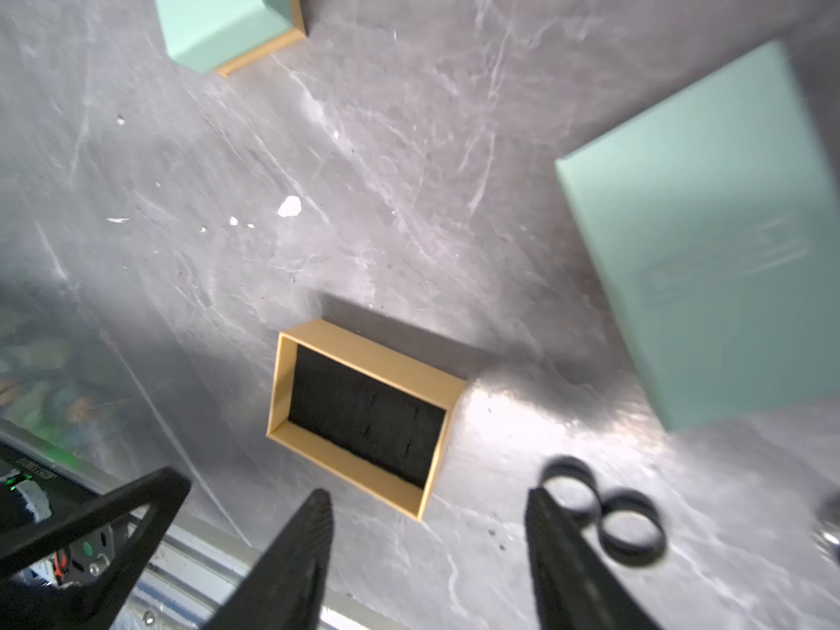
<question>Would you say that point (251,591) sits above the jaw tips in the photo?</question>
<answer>No.</answer>
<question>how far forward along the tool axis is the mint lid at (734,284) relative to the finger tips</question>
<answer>To be level with the mint lid at (734,284), the gripper must still advance 2.1 centimetres.</answer>
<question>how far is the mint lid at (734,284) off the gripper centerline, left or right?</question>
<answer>With respect to the gripper tips, the lateral displacement of the mint lid at (734,284) is 7.9 centimetres right.</answer>
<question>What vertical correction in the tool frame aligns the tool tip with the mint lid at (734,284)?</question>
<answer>Relative to where the jaws point in the wrist view, the mint lid at (734,284) is 5.3 centimetres up.</answer>
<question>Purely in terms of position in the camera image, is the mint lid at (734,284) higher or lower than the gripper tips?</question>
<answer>In the camera image, the mint lid at (734,284) appears higher than the gripper tips.</answer>
